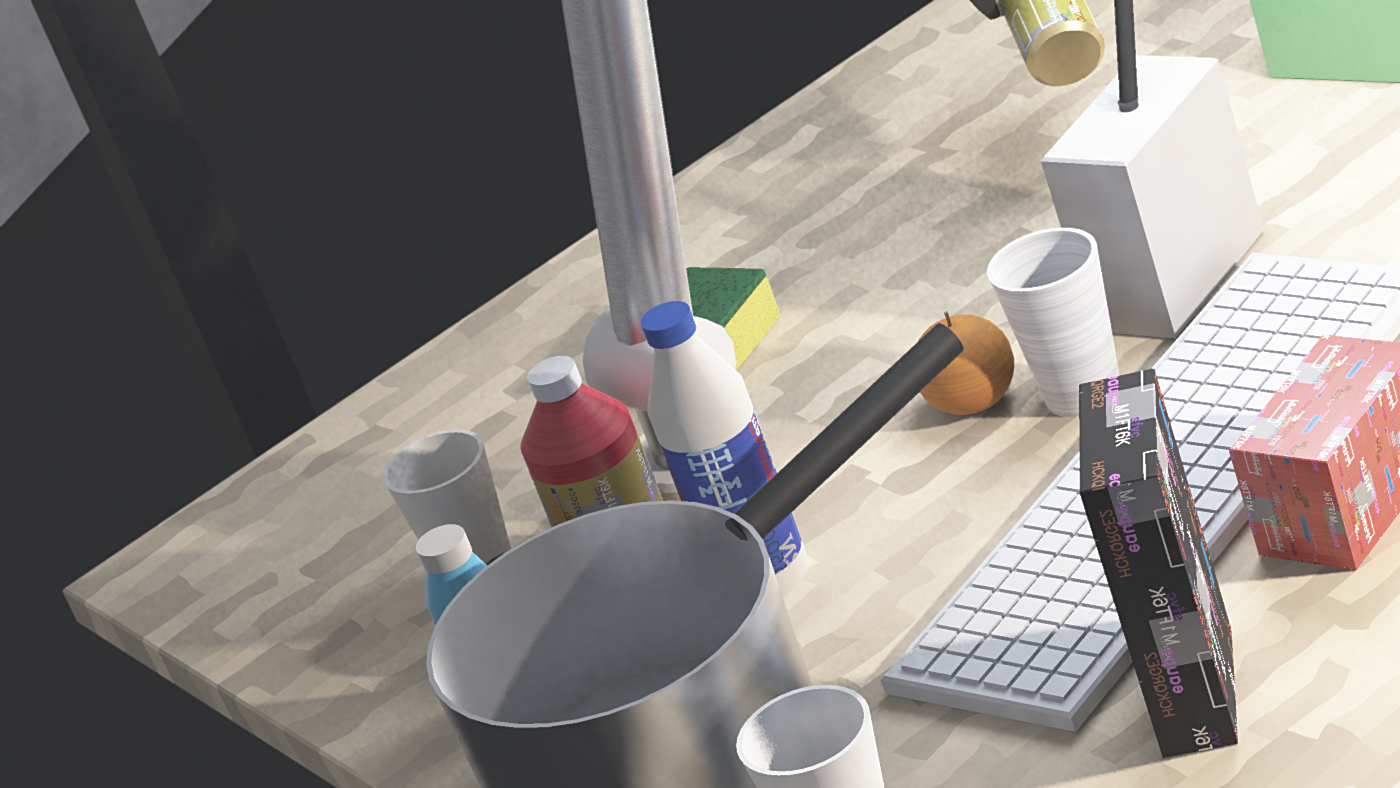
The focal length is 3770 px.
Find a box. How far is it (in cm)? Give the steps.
Pixel: (1325, 455)
Opposite edges: (1314, 345), (1314, 563)
Apparent size = 563 − 345 = 218 px
Physical size ≈ 12.9 cm
Depth = focal length × physical size ÷ apparent size = 3770 × 12.9 ÷ 218 = 223.1 cm
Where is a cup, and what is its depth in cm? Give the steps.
Pixel: (1057, 311)
Opposite edges: (1017, 341), (1105, 301)
Apparent size = √((1105 − 1017)² + (341 − 301)²) = 97 px
Physical size ≈ 5.8 cm
Depth = focal length × physical size ÷ apparent size = 3770 × 5.8 ÷ 97 = 225.4 cm
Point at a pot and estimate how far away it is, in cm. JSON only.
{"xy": [643, 627], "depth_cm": 220.3}
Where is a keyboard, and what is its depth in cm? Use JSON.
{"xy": [1048, 568], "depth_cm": 215.4}
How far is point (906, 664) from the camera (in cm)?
212.0
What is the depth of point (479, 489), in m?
2.318
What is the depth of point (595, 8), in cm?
220.7
